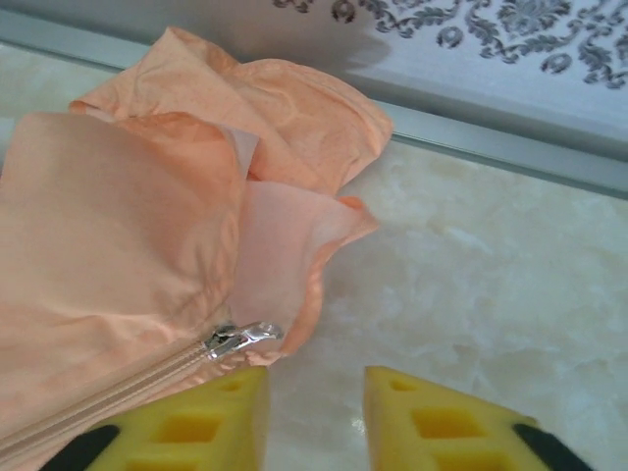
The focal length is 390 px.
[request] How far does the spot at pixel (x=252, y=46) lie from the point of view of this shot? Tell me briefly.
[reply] Depth: 9.7 inches.
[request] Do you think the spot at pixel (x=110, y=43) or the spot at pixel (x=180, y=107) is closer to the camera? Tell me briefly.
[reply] The spot at pixel (x=180, y=107) is nearer the lens.
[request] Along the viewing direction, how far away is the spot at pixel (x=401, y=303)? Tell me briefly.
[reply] About 8.5 inches from the camera.
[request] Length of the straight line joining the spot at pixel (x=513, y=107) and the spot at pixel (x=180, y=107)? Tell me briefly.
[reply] They're about 8.0 inches apart.
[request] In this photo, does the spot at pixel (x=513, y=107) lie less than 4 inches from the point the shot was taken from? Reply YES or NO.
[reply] NO
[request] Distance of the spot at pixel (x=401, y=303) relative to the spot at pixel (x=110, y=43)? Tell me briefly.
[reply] Somewhere around 9.7 inches.
